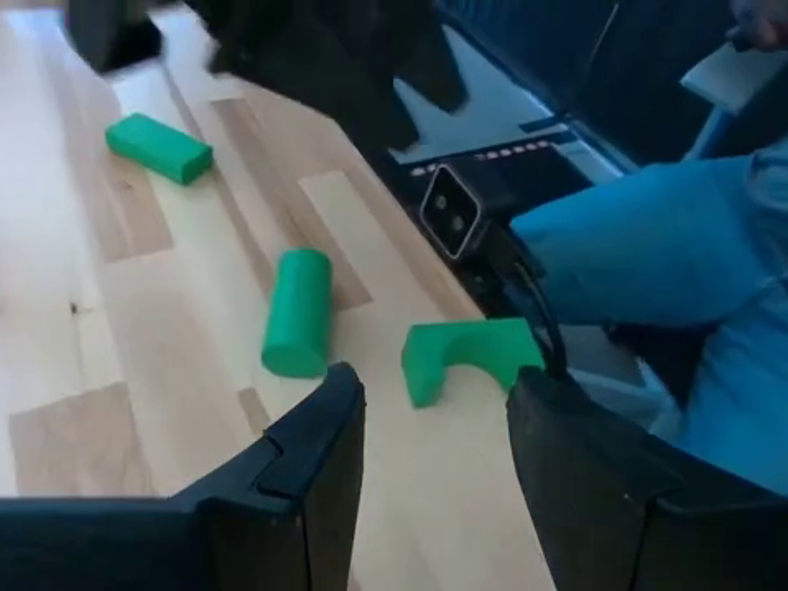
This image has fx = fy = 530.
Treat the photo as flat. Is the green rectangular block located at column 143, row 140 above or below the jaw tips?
The green rectangular block located at column 143, row 140 appears above the jaw tips in the photo.
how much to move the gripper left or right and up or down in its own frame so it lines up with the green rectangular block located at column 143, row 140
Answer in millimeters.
Move the gripper 160 mm left and 37 mm up.
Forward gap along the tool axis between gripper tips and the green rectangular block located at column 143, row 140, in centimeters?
24.4 cm in the pointing direction.
